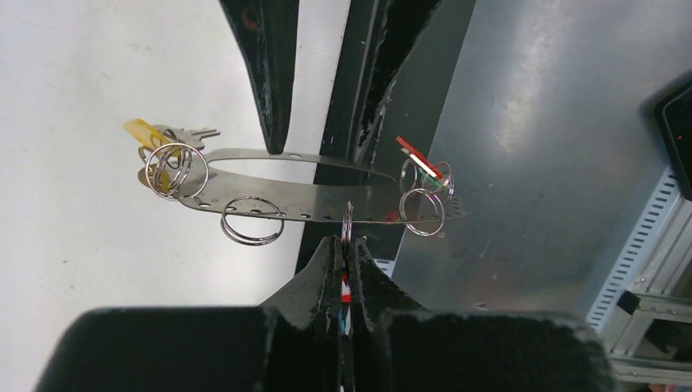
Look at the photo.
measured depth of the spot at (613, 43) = 0.404 m
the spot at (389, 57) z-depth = 0.096 m
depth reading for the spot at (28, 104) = 0.355 m
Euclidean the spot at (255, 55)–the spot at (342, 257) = 0.067 m
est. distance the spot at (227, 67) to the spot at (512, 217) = 0.390 m
